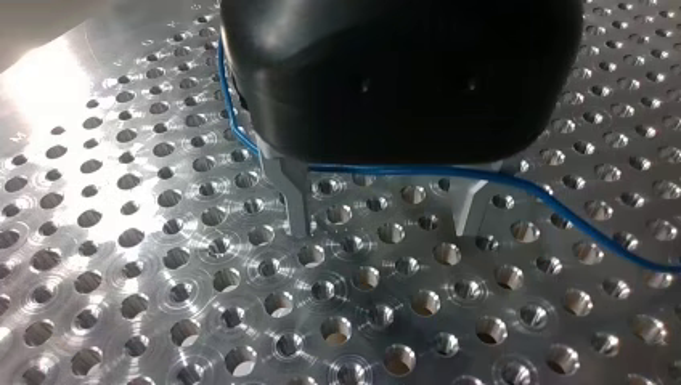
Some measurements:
Input: If I'm looking through this camera, how far away is the spot at pixel x=222, y=103?
Output: Approx. 21.7 cm
Input: nearer the camera? the spot at pixel x=243, y=360 or the spot at pixel x=108, y=79
Output: The spot at pixel x=243, y=360
Input: How far off is the spot at pixel x=445, y=191 from whoever took this picture?
Output: Approx. 17.8 cm
Input: So how far away from us is the spot at pixel x=153, y=326 in this picture?
Output: Approx. 14.8 cm
Input: Give me the range from the camera to the spot at pixel x=339, y=284.
Output: Approx. 15.4 cm
